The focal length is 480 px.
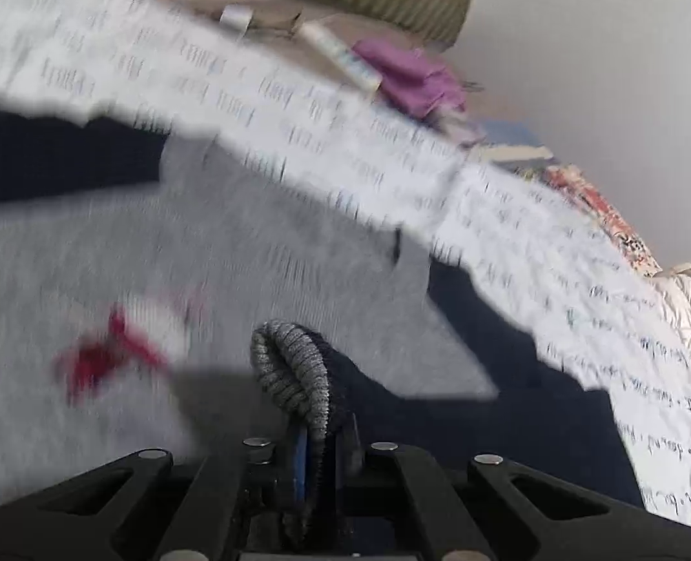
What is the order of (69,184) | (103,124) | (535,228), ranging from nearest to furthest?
(69,184)
(103,124)
(535,228)

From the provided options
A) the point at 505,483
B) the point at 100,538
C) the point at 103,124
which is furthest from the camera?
the point at 103,124

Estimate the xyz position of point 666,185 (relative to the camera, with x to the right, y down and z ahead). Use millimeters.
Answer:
(1263, -394, 1561)

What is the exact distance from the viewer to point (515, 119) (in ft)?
4.87

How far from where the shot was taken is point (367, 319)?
27.5 centimetres

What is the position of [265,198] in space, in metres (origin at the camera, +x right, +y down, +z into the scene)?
(-0.050, -0.052, 0.297)

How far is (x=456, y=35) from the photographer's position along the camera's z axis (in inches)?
72.00

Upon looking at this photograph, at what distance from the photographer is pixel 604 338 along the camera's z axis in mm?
452

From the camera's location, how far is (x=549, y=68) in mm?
1689

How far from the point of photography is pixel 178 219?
0.796ft

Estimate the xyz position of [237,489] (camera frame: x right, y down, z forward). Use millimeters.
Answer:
(-19, 37, 79)

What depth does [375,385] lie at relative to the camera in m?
0.24

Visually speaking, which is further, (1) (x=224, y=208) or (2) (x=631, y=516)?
(1) (x=224, y=208)

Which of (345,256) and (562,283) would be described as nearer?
(345,256)

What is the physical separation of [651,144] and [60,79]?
1938mm

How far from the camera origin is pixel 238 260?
0.25 metres

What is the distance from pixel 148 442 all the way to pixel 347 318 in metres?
0.14

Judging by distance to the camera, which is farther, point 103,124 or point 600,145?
point 600,145

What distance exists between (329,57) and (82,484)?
73.7cm

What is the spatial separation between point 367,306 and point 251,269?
0.243 ft

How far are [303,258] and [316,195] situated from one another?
0.230ft

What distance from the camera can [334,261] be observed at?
0.29 m

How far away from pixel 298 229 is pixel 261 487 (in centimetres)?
21.7
